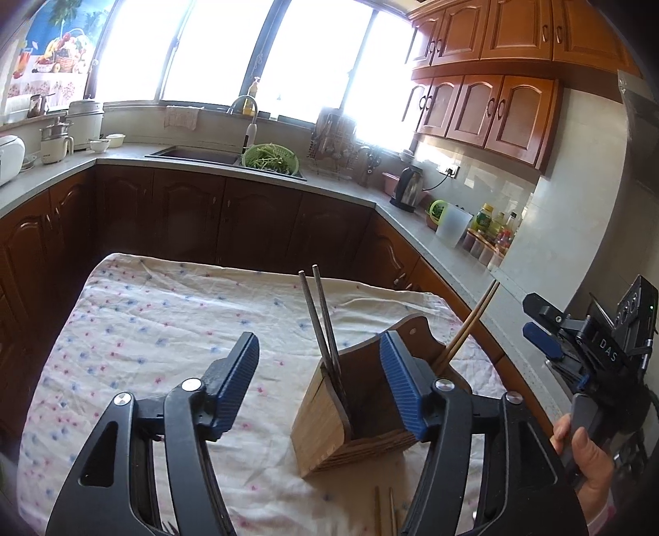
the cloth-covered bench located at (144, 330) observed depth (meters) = 0.299
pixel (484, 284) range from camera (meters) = 0.712
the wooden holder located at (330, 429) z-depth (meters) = 0.160
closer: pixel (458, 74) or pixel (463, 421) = pixel (463, 421)
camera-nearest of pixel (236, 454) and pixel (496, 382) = pixel (236, 454)
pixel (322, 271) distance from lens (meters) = 1.383
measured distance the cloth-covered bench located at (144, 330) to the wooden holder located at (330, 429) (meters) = 0.295
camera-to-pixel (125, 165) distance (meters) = 0.852
